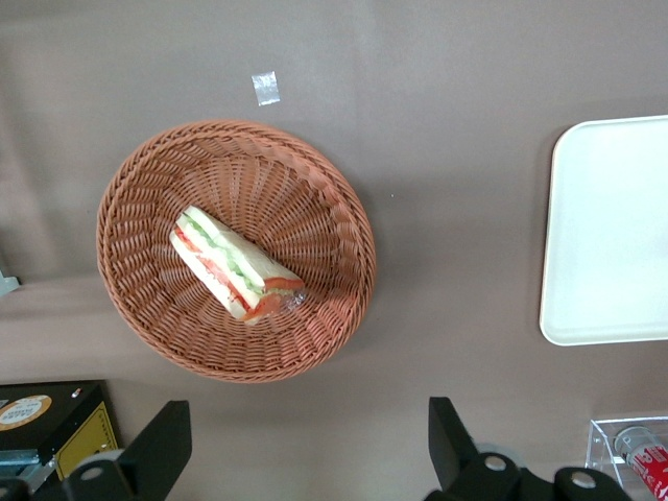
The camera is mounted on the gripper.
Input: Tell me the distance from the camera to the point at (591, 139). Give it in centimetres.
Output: About 42.9 cm from the camera.
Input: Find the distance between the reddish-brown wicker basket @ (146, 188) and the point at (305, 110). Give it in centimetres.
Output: I get 18.9 cm.
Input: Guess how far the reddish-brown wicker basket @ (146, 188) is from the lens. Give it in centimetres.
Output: Approximately 43.1 cm.
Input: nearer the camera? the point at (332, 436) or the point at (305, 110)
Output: The point at (305, 110), by the look of it.
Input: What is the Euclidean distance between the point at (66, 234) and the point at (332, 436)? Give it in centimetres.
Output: About 43.3 cm, straight-line.
